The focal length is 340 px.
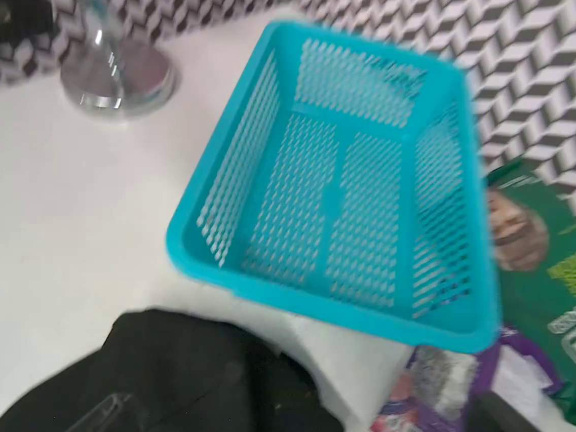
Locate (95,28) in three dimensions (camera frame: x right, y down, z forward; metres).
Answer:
(-0.262, -0.239, 0.446)

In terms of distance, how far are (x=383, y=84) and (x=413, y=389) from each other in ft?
1.18

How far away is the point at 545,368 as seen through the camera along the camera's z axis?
34.3 cm

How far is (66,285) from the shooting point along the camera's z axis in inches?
13.32

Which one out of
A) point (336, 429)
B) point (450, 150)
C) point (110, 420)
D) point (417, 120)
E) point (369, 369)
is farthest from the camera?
point (417, 120)

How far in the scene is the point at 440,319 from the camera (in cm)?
31.3

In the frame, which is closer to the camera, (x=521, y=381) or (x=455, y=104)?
(x=521, y=381)

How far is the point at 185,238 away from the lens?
0.923 feet

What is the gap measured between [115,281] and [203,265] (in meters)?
0.14

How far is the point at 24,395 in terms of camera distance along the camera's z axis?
28.2cm

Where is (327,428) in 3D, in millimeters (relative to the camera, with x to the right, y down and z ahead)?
(33, 171, 300)

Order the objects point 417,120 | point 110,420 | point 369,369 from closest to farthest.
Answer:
point 110,420 < point 369,369 < point 417,120

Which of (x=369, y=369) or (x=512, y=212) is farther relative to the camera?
(x=512, y=212)

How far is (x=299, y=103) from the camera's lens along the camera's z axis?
1.704ft

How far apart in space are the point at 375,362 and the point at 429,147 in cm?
27.3

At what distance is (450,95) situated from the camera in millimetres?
447

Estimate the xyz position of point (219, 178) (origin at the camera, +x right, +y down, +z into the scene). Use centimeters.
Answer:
(-6.8, -3.5, 33.8)

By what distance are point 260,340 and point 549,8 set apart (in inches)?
17.98

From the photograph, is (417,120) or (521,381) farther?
(417,120)

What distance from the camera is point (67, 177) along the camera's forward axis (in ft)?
1.32

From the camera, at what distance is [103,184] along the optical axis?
405 millimetres

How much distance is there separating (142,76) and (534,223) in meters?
0.56

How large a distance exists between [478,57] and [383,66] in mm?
124
